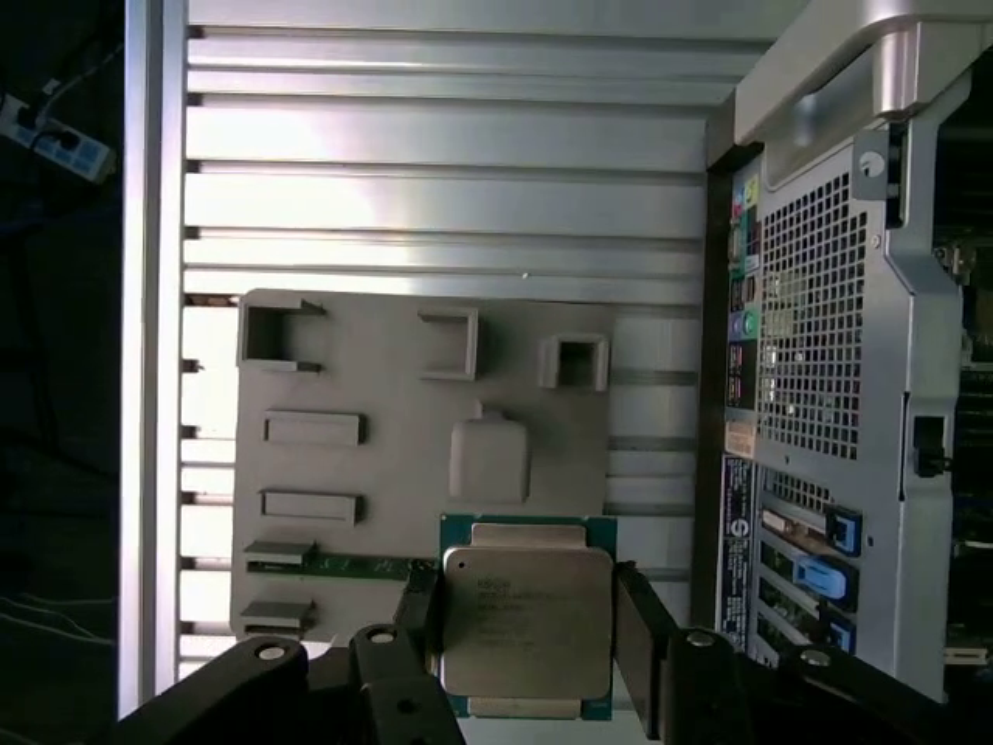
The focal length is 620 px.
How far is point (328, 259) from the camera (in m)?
0.365
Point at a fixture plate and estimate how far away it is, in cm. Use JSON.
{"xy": [371, 405], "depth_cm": 35.9}
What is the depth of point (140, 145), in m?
0.362
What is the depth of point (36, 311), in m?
1.188
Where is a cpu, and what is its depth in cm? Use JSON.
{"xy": [526, 621], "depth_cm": 15.1}
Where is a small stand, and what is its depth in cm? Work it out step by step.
Pixel: (489, 457)
Opposite edges: (451, 454), (528, 457)
Apparent span = √((528 - 451)² + (457 - 454)²) = 77 px
True span ≈ 2.8 cm
Depth = focal length · true span / apparent span = 620 · 2.8 / 77 = 22.5 cm
